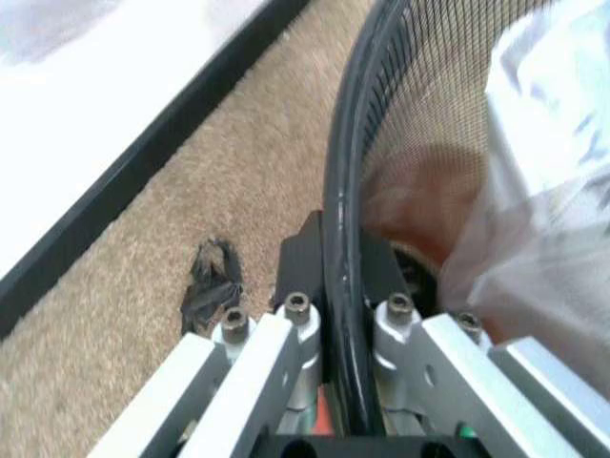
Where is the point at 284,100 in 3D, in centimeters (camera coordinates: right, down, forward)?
(-2.7, -12.8, 40.8)

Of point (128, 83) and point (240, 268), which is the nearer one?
point (128, 83)

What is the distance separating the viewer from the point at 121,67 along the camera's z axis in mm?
273

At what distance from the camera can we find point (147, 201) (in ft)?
1.196

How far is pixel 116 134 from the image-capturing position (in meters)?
0.301

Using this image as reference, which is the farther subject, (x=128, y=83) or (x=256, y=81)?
(x=256, y=81)

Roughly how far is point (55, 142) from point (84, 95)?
0.127 feet

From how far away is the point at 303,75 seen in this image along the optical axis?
417 millimetres

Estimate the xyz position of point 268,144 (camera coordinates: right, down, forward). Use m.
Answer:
(-0.046, -0.082, 0.395)

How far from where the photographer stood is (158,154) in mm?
359

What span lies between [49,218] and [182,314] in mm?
143

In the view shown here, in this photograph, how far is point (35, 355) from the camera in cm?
31.9

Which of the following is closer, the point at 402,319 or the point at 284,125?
the point at 402,319

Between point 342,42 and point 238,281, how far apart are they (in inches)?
11.09

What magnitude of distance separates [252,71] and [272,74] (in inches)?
1.05

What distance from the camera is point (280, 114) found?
404 mm

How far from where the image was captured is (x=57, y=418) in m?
0.311
